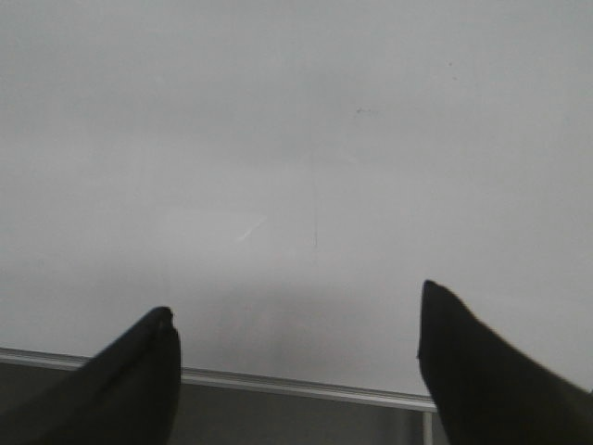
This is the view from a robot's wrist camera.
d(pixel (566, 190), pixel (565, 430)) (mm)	264
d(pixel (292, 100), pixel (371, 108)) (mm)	47
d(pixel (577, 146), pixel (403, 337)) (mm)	183
